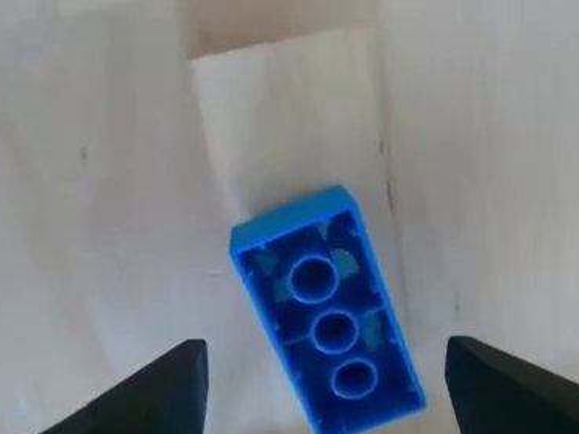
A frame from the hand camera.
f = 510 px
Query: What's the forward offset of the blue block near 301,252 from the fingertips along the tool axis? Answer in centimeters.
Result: 3.2cm.
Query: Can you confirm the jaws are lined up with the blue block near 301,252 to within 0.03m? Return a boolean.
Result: True
